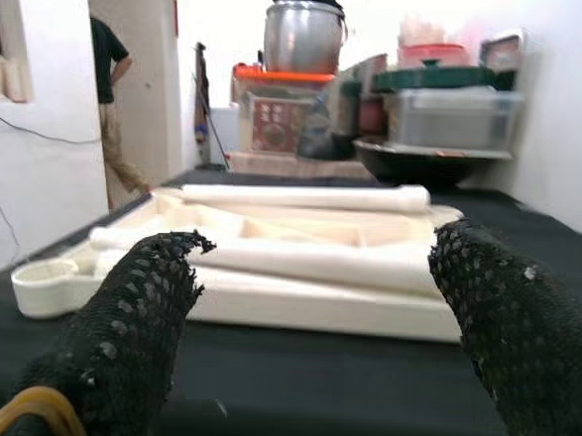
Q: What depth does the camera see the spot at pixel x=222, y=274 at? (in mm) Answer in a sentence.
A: Along the camera's viewing axis, the spot at pixel x=222, y=274 is 355 mm out.
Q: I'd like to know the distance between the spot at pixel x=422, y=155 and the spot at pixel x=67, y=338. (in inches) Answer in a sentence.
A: The actual distance between the spot at pixel x=422, y=155 and the spot at pixel x=67, y=338 is close to 35.7 in.
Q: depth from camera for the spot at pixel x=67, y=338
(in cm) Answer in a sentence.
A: Measured from the camera, the spot at pixel x=67, y=338 is 6.1 cm away.
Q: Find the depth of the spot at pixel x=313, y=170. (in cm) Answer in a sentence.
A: Looking through the camera, the spot at pixel x=313, y=170 is about 123.7 cm away.
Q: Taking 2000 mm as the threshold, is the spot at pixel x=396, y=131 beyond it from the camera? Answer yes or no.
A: No
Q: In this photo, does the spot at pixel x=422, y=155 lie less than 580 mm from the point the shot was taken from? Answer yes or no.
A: No
